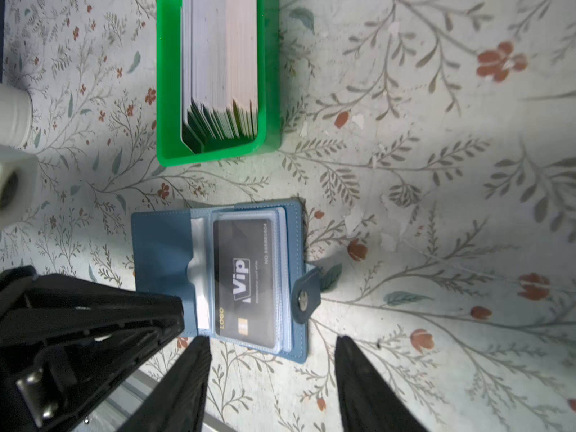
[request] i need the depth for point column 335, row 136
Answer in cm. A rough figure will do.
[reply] approx. 16 cm
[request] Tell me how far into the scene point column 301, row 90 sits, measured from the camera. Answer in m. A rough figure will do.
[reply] approx. 0.17 m
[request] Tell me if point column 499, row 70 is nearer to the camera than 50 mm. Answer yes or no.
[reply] no
